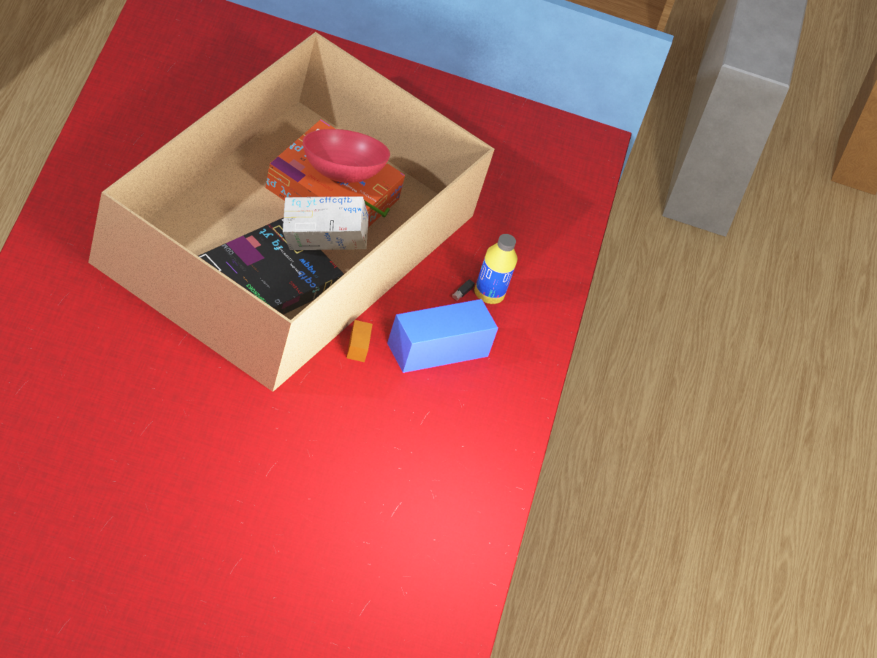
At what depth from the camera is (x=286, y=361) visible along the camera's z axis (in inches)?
178.54

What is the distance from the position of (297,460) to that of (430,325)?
351 millimetres

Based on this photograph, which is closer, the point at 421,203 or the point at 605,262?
the point at 421,203

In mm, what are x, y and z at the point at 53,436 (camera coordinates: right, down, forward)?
(-615, 172, 4399)

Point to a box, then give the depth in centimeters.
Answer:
(442,335), 463.5 centimeters

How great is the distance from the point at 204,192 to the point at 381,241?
0.323 meters

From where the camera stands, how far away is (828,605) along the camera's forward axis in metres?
5.555

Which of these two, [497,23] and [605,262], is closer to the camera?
[497,23]

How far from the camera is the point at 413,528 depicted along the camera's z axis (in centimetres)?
443.5

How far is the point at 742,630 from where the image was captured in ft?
17.917

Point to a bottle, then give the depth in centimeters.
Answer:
(497, 270), 475.9 centimeters

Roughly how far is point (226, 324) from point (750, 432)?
5.429 feet

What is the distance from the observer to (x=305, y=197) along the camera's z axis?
470.0 centimetres

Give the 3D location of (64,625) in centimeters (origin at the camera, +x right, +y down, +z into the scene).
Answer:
(-56.5, 44.8, 415.7)

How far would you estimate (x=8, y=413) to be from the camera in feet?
14.470

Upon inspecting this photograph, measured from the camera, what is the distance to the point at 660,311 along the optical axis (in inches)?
237.03

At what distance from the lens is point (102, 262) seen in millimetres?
4648

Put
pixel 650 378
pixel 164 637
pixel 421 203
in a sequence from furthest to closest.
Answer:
pixel 650 378 > pixel 421 203 > pixel 164 637

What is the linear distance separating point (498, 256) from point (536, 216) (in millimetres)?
271
